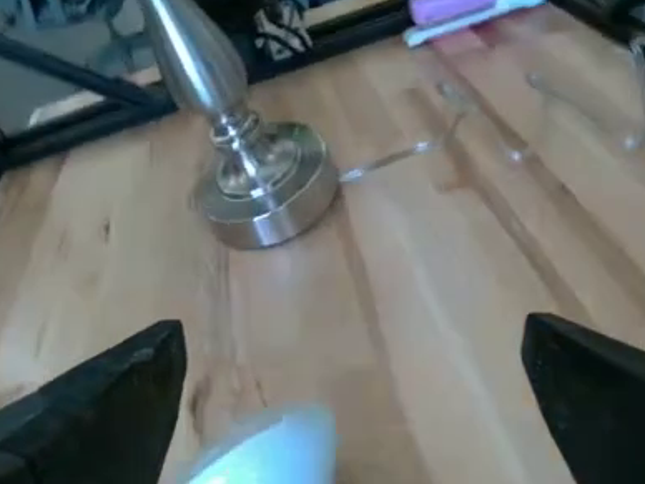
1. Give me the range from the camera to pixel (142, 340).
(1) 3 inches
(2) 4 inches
(2) 4 inches
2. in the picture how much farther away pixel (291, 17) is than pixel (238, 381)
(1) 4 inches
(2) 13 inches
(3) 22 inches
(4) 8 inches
(2) 13 inches
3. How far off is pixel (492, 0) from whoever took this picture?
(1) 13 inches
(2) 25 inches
(2) 25 inches
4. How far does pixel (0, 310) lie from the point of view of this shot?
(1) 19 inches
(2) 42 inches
(1) 19 inches
